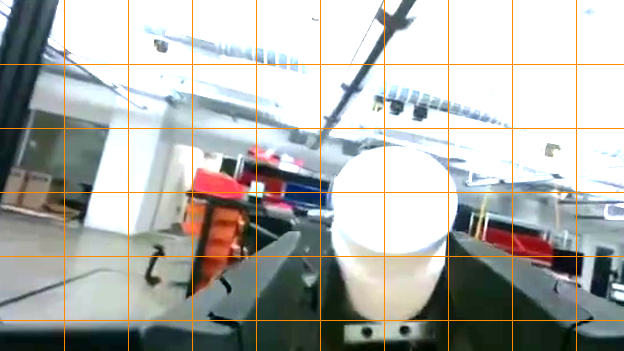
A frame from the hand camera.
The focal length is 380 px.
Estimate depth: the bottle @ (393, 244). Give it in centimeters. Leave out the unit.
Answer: 10.4
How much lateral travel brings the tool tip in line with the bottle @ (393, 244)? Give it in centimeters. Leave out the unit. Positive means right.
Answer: 0.5
